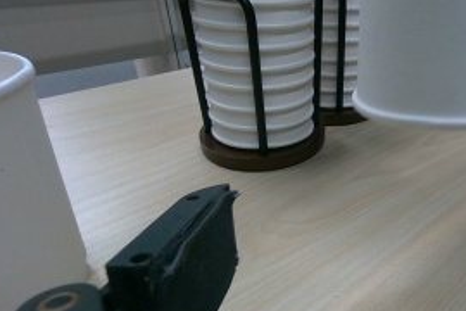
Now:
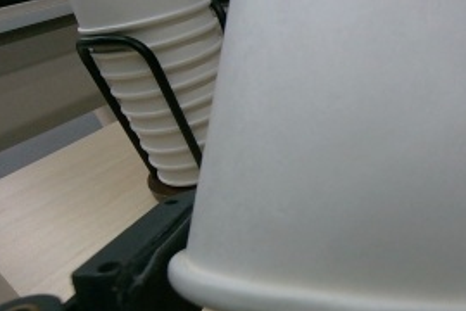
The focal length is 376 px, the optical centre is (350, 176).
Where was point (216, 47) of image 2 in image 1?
[309, 20]
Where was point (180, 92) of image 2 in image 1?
[265, 54]
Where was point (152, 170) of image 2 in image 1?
[207, 124]
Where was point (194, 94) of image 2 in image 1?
[278, 59]
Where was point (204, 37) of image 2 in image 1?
[300, 8]
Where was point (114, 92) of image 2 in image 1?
[199, 38]
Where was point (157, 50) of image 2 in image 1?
[257, 8]
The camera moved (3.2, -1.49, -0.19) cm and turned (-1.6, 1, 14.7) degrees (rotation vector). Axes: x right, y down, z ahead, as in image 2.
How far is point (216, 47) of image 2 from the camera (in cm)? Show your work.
Match in image 1: (309, 20)
Lens distortion: small
Without the rotation = (309, 20) rotated by (1.6, -1, -14.7) degrees = (262, 24)
Shift in x = 262 - 216 = 46 px
Pixels from centre = 262 - 350 = -88 px
Depth = (focal length * move right - pixels from centre * move ahead) / shift = (376 * 3.2 - (-88) * (-0.19)) / 46 = (1203.2 - 16.72) / 46 = 1186.48 / 46 = 25.8 cm
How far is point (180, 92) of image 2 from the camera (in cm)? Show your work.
Match in image 1: (265, 54)
Lens distortion: small
Without the rotation = (265, 54) rotated by (1.6, -1, -14.7) degrees = (227, 69)
Shift in x = 227 - 180 = 47 px
Pixels from centre = 227 - 350 = -123 px
Depth = (focal length * move right - pixels from centre * move ahead) / shift = (376 * 3.2 - (-123) * (-0.19)) / 47 = (1203.2 - 23.37) / 47 = 1179.83 / 47 = 25.1 cm
